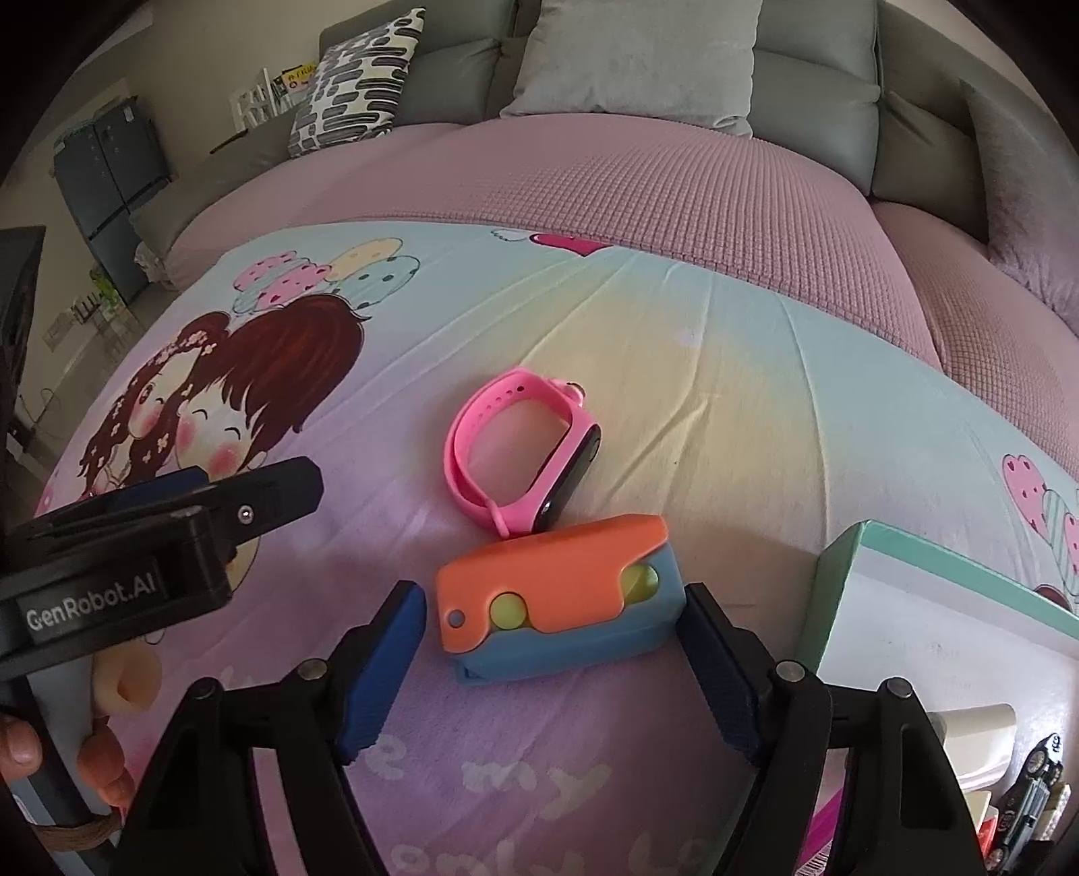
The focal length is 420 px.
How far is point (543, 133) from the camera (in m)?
0.398
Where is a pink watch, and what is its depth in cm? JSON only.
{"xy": [537, 509], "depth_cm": 12.4}
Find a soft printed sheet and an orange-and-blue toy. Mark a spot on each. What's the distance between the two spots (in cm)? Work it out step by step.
Soft printed sheet: pixel (759, 421), depth ~ 14.9 cm
Orange-and-blue toy: pixel (586, 594), depth ~ 10.8 cm
Offset across the image ~ 9.1 cm
Depth offset = 14.9 - 10.8 = 4.1 cm
Distance = sqrt(offset across the image**2 + depth offset**2) = sqrt(9.1**2 + 4.1**2) = 10.0 cm
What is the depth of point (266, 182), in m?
0.605
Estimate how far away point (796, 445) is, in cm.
14.1
